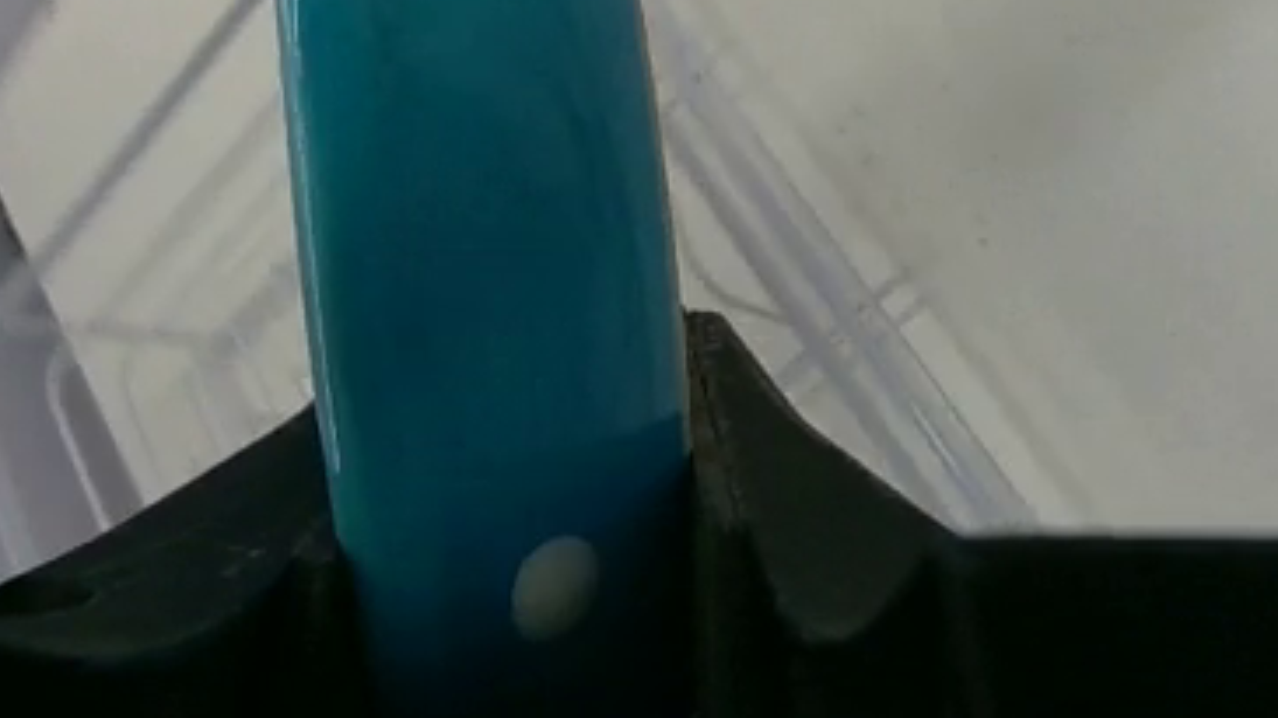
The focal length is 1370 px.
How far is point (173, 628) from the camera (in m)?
0.064
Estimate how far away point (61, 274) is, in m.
0.648
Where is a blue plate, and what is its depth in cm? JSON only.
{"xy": [449, 204], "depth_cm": 9.3}
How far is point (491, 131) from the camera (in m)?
0.093
